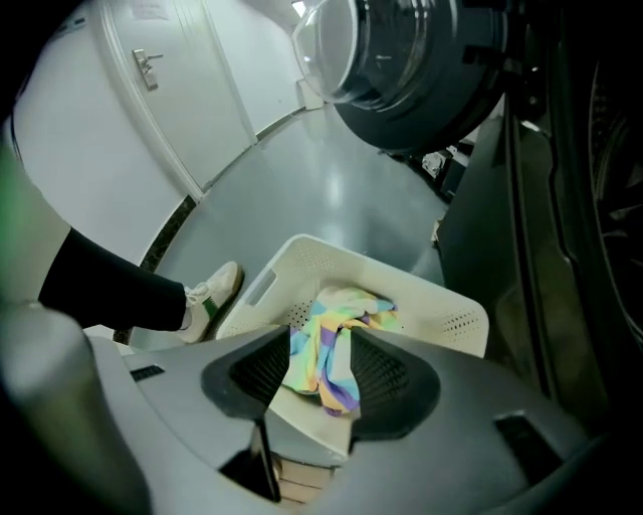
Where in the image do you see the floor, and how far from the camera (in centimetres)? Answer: (333, 211), 52.3 centimeters
